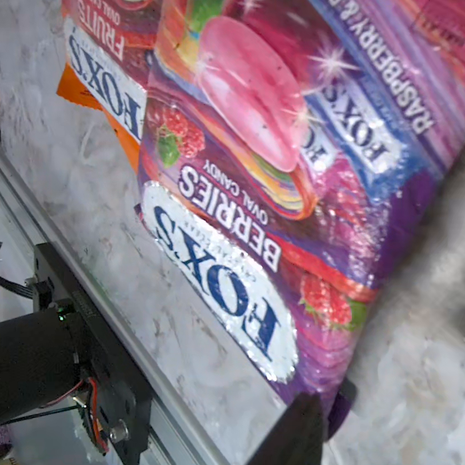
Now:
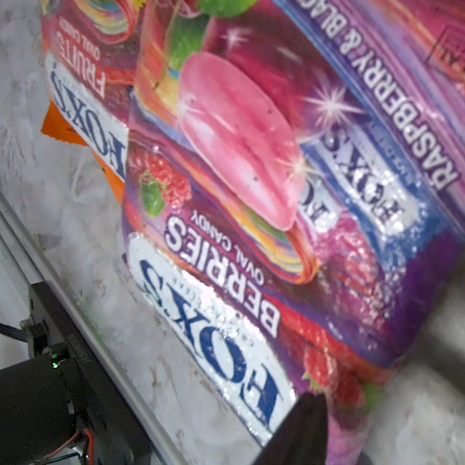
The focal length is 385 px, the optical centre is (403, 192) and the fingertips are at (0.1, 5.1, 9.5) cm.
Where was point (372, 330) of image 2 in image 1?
[360, 255]
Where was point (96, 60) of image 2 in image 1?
[116, 25]
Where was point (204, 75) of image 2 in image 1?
[222, 36]
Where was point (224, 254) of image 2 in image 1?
[232, 199]
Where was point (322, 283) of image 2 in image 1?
[319, 217]
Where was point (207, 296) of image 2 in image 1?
[215, 237]
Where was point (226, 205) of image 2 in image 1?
[236, 153]
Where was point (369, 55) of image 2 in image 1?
[364, 21]
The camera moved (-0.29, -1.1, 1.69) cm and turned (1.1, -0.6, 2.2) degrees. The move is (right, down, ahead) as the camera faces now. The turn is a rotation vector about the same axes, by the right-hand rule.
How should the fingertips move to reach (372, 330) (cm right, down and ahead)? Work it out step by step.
Match in image 1: (360, 255)
Lens distortion: small
With the camera's turn undone = (360, 255) rotated by (-1.1, 0.6, -2.2) degrees = (367, 264)
Shift in y = 264 - 330 = -66 px
Pixels from centre = 264 - 192 = 72 px
Depth = (focal length × move down - pixels from centre × move ahead) / shift = (385 × (-1.1) - 72 × 1.69) / (-66) = (-423.5 - 121.68) / (-66) = -545.18 / (-66) = 8.3 cm
Right of the camera ≈ -0.7 cm
Down from the camera ≈ 2.8 cm
Offset = (right, down, depth) - fingertips = (-0.7, 2.8, 8.3) - (0.1, 5.1, 9.5) = (-0.8, -2.3, -1.2) cm
Would the fingertips close on that exact spot? no
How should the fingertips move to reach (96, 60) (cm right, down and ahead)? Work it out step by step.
Match in image 1: (116, 25)
Lens distortion: small
With the camera's turn undone = (116, 25) rotated by (-1.1, 0.6, -2.2) degrees = (118, 46)
Shift in x = 118 - 96 = 22 px
Pixels from centre = 118 - 403 = -285 px
Depth = (focal length × move right - pixels from centre × move ahead) / shift = (385 × (-0.29) - (-285) × 1.69) / 22 = (-111.65 - (-481.65)) / 22 = 370 / 22 = 16.8 cm
Right of the camera ≈ -13.4 cm
Down from the camera ≈ -5.4 cm
Offset = (right, down, depth) - fingertips = (-13.4, -5.4, 16.8) - (0.1, 5.1, 9.5) = (-13.5, -10.5, 7.3) cm
Would the fingertips close on that exact spot? no
